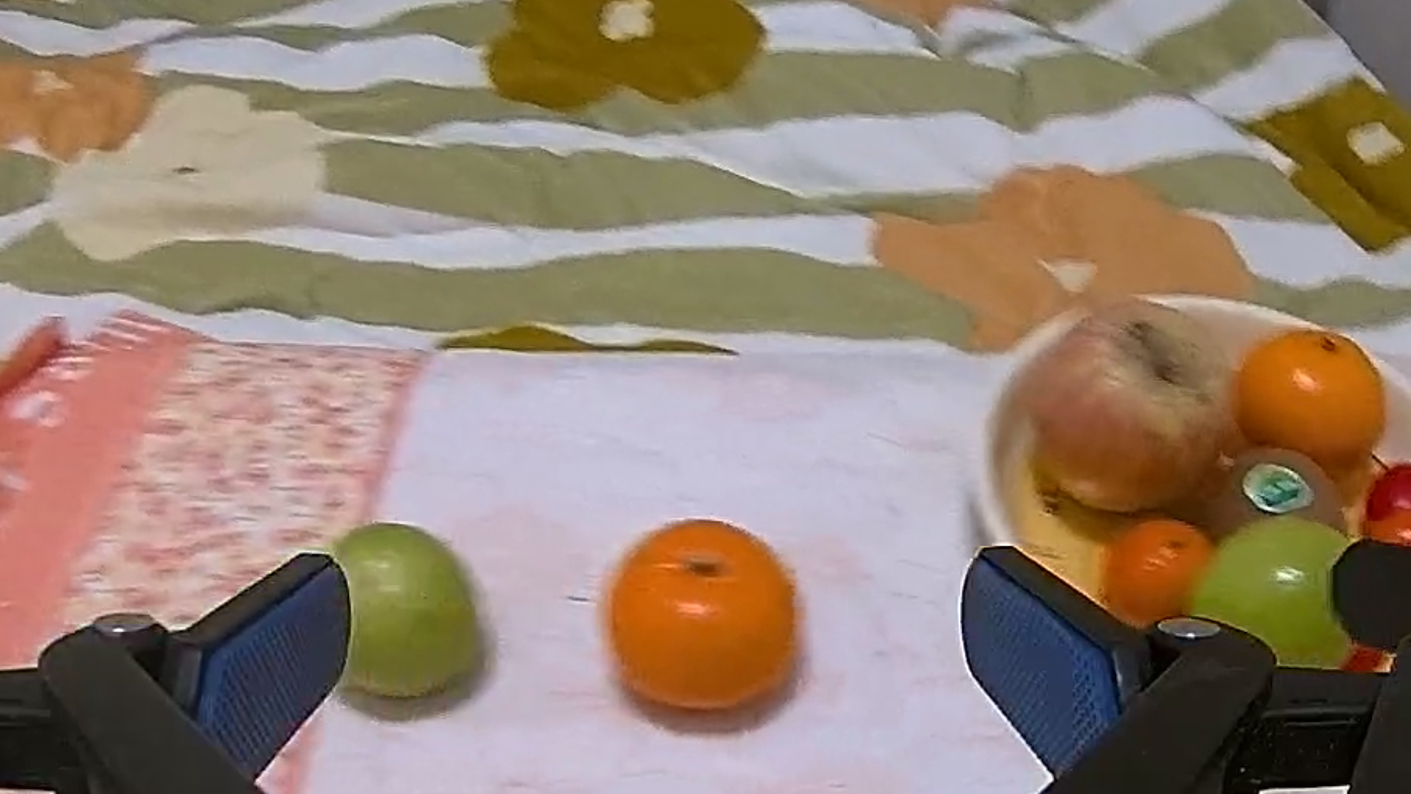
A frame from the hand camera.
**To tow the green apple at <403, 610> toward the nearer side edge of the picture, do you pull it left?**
Yes.

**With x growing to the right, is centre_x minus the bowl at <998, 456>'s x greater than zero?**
No.

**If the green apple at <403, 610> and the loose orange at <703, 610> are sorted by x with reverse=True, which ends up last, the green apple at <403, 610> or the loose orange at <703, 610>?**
The green apple.

